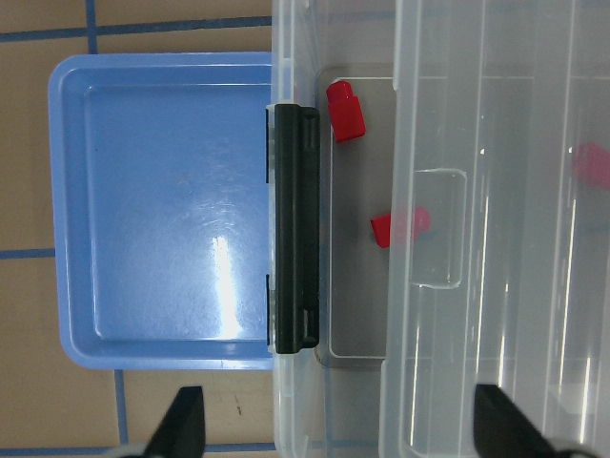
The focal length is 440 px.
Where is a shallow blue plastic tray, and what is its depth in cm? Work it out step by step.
Location: (159, 188)
Edge pixels: (159, 54), (162, 367)
Span in the image = √((162 − 159)² + (367 − 54)²) = 313 px
Physical span ≈ 33.1 cm
Distance from the camera = focal length × physical span ÷ span in the image = 440 × 33.1 ÷ 313 = 46.5 cm
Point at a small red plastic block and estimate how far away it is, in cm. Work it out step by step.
Location: (344, 104)
Edge pixels: (337, 81), (351, 138)
Span in the image = √((351 − 337)² + (138 − 81)²) = 59 px
Physical span ≈ 6.0 cm
Distance from the camera = focal length × physical span ÷ span in the image = 440 × 6.0 ÷ 59 = 44.7 cm
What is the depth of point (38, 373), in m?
0.51
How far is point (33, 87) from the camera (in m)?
0.48
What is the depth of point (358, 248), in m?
0.48
